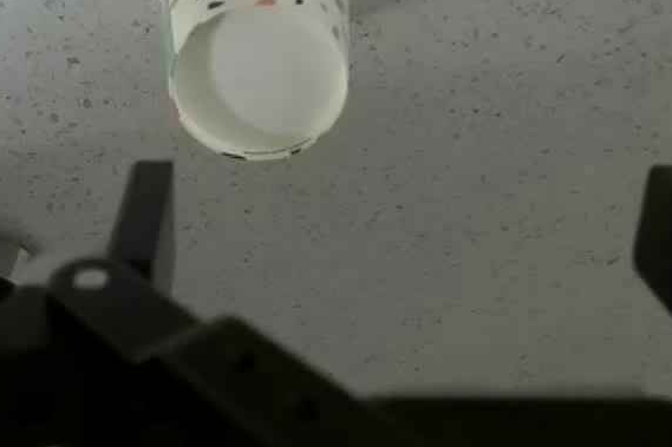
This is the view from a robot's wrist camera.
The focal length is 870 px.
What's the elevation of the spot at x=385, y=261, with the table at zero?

approx. 0.0cm

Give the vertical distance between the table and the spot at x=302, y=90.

approx. 12.1cm

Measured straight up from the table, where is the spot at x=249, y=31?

approx. 11.8cm

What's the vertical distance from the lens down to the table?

approx. 36.4cm

